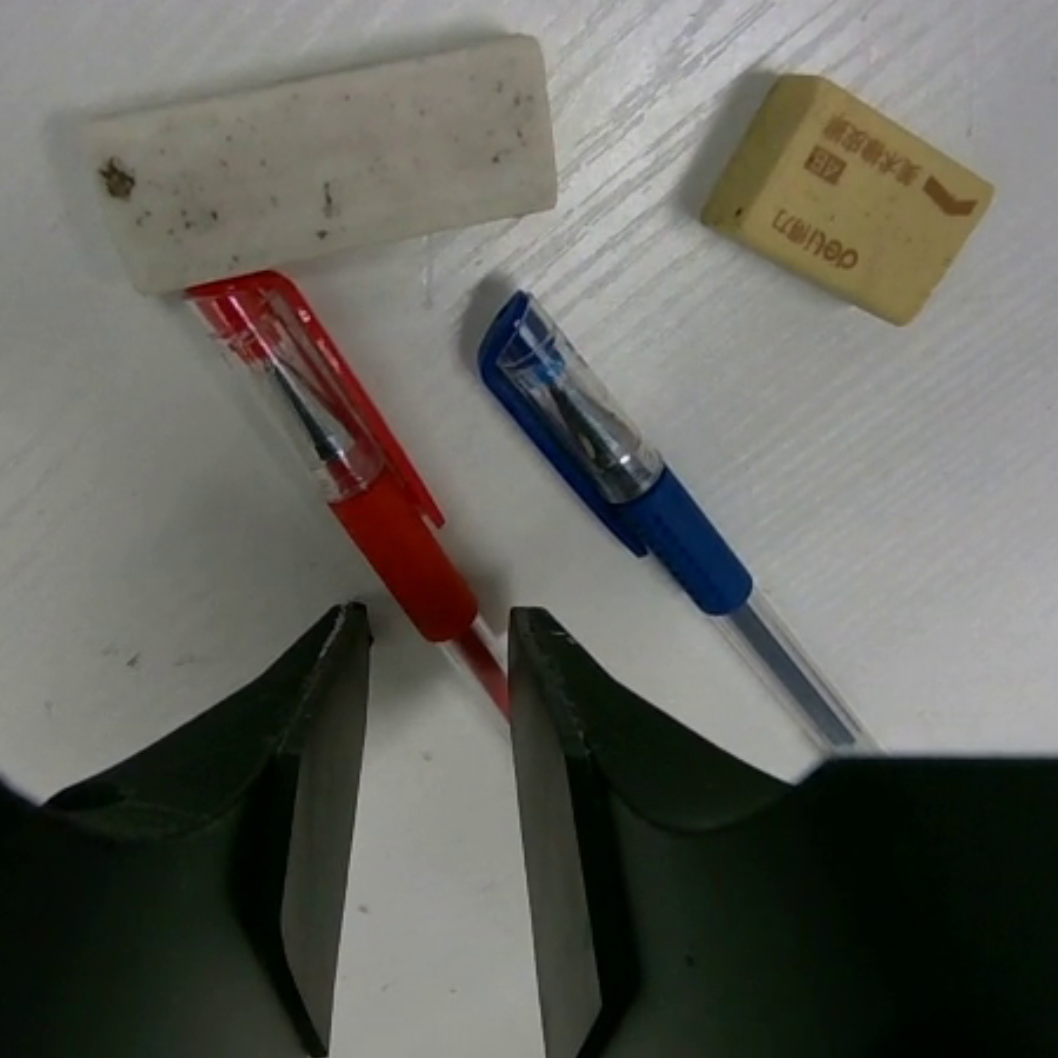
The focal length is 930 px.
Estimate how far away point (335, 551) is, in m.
0.14
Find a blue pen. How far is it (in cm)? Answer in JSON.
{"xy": [532, 367], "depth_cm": 12.7}
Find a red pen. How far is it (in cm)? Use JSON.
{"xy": [262, 318], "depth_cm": 12.0}
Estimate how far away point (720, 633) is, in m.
0.16
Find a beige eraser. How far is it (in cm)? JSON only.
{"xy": [831, 189], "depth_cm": 11.8}
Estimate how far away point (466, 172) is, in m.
0.11
